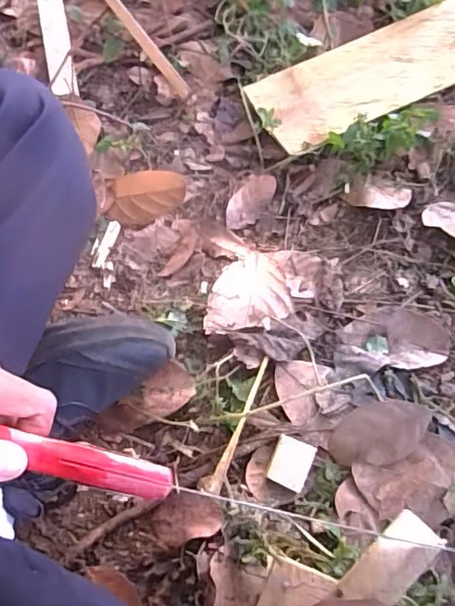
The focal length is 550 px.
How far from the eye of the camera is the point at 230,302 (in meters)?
0.54

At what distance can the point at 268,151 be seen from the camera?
0.63m

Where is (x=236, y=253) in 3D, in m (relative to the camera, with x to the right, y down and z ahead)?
(0.008, -0.053, 0.583)

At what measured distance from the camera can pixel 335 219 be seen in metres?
0.59

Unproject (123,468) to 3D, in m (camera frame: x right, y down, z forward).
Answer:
(-0.055, 0.087, 0.285)

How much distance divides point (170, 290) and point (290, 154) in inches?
8.02

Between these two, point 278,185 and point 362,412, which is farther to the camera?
point 278,185

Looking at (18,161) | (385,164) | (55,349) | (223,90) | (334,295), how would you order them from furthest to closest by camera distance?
1. (223,90)
2. (385,164)
3. (334,295)
4. (55,349)
5. (18,161)

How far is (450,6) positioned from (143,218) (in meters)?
0.46

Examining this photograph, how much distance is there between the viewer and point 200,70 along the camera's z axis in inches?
27.38

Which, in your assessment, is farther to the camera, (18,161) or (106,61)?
(106,61)

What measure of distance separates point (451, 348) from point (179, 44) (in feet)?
1.65

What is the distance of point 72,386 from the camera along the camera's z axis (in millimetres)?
445

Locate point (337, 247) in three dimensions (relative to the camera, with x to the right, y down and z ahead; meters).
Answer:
(0.113, -0.058, 0.582)

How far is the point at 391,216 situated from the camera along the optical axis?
588 millimetres

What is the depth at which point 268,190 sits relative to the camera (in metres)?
0.62

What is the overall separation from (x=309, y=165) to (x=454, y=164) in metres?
0.15

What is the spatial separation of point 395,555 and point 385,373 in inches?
6.39

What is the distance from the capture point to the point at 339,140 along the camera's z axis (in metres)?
0.59

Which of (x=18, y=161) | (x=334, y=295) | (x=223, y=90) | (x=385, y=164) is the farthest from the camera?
(x=223, y=90)

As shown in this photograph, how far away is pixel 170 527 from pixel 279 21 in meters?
0.58

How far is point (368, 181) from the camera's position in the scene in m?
0.59

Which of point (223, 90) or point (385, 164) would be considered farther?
point (223, 90)
